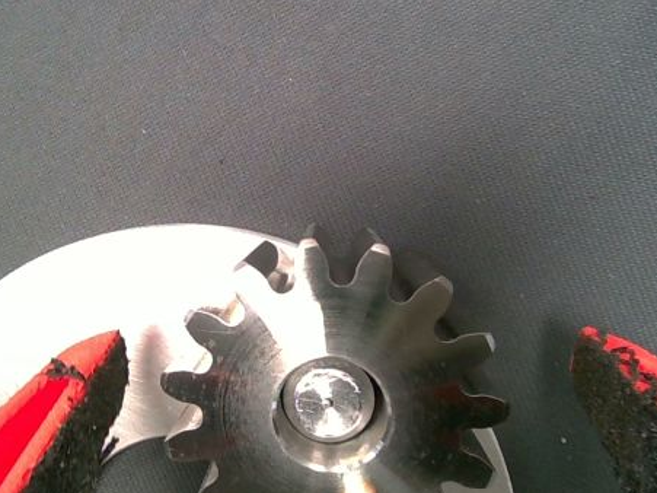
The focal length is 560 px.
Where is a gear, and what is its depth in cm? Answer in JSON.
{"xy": [334, 416], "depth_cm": 8.3}
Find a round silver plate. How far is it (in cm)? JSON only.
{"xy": [134, 282], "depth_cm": 11.5}
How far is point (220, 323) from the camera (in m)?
0.087
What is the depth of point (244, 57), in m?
0.117
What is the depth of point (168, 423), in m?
0.117
